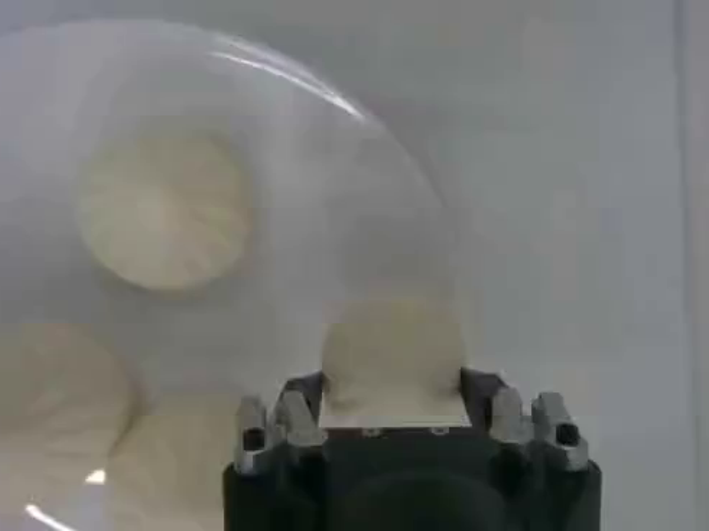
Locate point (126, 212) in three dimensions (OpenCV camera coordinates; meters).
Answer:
(-0.112, -0.026, 0.235)

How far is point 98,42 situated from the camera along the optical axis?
0.730 feet

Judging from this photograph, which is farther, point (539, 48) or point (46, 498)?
point (539, 48)

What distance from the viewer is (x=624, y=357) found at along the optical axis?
0.328m

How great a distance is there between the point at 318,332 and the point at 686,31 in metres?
0.369

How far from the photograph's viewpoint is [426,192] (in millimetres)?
264

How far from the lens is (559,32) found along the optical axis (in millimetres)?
329

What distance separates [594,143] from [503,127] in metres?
0.077

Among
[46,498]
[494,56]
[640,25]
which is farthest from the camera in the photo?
[640,25]

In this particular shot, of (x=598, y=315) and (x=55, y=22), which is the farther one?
(x=598, y=315)

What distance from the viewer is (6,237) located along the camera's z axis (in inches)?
8.68

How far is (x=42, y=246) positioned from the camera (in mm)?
225

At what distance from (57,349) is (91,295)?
29 mm

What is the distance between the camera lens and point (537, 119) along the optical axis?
1.045 ft

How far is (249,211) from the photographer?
25.1cm

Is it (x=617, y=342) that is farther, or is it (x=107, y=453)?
(x=617, y=342)

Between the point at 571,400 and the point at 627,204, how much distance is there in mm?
149

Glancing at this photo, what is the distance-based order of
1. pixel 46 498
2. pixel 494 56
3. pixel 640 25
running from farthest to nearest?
pixel 640 25, pixel 494 56, pixel 46 498

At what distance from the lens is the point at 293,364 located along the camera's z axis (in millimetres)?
255

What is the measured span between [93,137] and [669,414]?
41.3cm

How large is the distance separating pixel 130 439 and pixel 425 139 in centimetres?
23.0

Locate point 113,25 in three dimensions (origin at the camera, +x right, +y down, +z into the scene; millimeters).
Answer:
(-112, -112, 223)

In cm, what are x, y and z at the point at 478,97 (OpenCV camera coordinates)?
(8.1, -11.0, 30.6)
